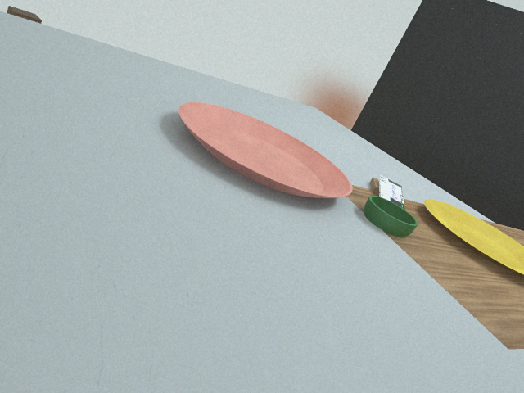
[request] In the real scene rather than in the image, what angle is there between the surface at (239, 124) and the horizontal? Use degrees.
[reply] 30°.
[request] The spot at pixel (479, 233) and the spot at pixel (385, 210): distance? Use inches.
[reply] 10.5 inches.
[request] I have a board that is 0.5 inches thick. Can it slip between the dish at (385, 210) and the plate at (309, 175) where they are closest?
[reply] Yes.
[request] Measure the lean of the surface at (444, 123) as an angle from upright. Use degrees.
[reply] 0°.
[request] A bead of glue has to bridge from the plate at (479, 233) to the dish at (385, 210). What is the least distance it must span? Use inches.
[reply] 3.6 inches.
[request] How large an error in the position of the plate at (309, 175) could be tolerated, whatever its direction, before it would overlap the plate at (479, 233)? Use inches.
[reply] 6.6 inches.
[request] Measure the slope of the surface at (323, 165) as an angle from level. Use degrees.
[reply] 33°.
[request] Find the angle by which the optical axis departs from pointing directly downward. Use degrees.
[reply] 69°.
